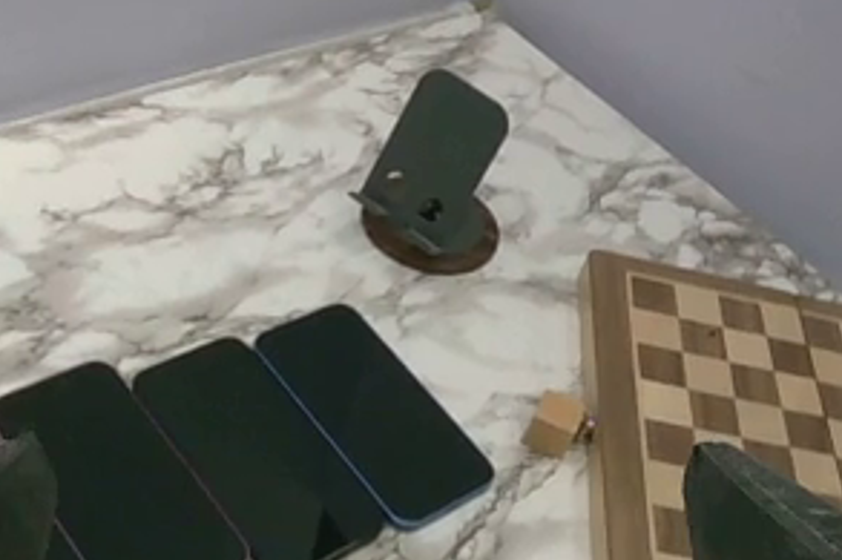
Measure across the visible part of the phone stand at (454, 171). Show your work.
True size ≈ 11.9 cm
Edge pixels: (401, 263), (493, 104)
Size in the image = √((493 − 401)² + (263 − 104)²) = 184 px
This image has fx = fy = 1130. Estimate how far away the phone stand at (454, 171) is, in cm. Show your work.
Distance from the camera = focal length × true size ÷ size in the image = 1130 × 11.9 ÷ 184 = 73.1 cm
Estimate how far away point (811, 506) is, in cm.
11.6
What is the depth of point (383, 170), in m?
0.711
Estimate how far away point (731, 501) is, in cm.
13.0
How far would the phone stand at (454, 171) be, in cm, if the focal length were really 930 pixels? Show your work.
Distance from the camera = focal length × true size ÷ size in the image = 930 × 11.9 ÷ 184 = 60.1 cm
